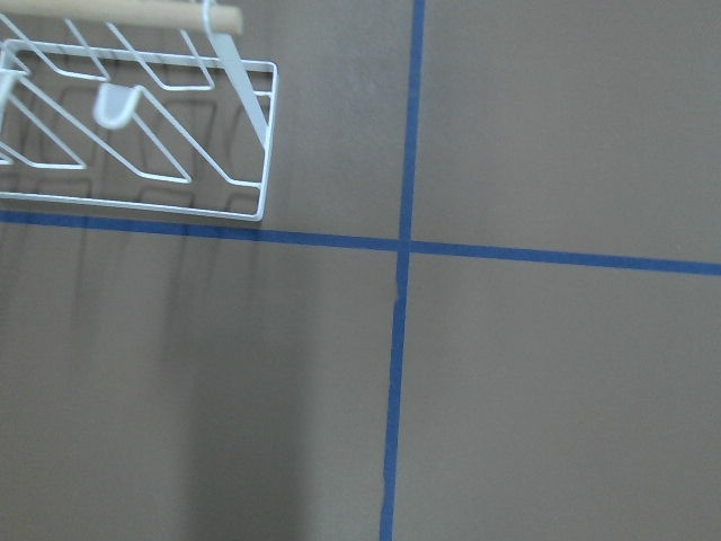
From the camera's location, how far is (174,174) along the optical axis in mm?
432

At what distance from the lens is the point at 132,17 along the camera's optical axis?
10.36 inches

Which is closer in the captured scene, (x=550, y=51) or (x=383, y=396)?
(x=383, y=396)

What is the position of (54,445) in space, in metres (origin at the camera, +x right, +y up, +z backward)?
(-0.237, -0.137, -0.400)

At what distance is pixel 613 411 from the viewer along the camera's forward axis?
1.347 feet

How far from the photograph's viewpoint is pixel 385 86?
0.445m

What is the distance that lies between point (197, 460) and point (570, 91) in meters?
0.431

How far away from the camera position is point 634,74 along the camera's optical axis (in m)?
0.451

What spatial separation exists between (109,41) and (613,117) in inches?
17.19

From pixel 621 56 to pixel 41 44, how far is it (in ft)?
1.635

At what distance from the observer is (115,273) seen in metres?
0.420

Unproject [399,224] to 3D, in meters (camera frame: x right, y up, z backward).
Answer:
(0.031, 0.036, -0.429)

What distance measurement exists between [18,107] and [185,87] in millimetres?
139

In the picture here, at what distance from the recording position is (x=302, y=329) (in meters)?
0.416

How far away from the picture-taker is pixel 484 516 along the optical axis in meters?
0.398

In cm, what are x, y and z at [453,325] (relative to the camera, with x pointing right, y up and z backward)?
(7.4, -4.5, -41.8)

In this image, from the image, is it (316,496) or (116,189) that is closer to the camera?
(316,496)

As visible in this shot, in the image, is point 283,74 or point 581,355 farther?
point 283,74

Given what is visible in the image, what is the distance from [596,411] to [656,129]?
24.4 cm

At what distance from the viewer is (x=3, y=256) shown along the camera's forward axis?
0.420 m

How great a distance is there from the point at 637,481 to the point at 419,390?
0.597 feet
